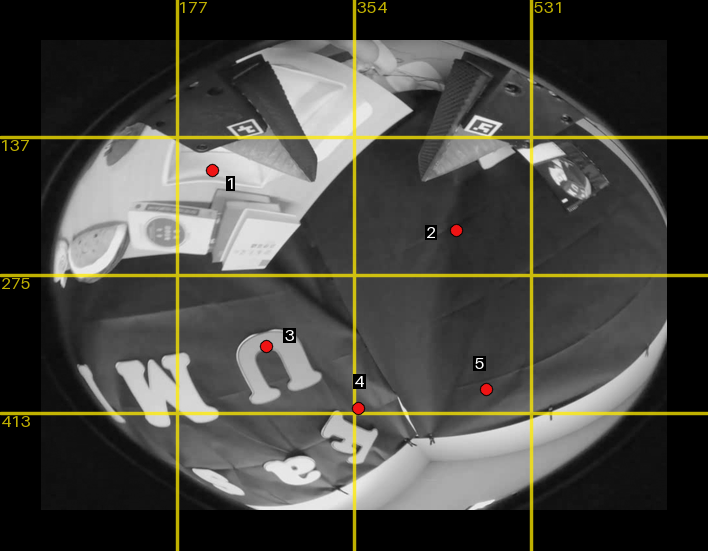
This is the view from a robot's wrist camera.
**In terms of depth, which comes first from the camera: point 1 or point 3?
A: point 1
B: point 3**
A

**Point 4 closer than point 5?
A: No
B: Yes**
A

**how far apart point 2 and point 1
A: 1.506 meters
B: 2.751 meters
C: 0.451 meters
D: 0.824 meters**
D

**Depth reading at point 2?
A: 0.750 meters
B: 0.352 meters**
A

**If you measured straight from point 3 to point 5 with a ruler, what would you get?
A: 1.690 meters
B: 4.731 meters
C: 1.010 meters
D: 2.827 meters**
C

